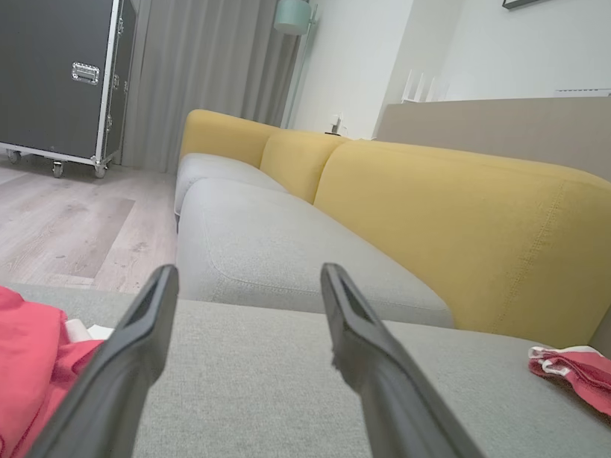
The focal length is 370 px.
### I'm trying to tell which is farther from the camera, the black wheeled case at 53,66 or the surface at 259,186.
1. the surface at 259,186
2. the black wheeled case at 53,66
2.

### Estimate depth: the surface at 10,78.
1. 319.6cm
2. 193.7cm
2.

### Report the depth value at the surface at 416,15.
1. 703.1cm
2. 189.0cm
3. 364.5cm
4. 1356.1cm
2.

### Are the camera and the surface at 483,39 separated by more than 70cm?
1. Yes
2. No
1.

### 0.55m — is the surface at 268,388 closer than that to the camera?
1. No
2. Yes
2.

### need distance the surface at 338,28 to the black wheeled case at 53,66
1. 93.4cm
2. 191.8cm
2.

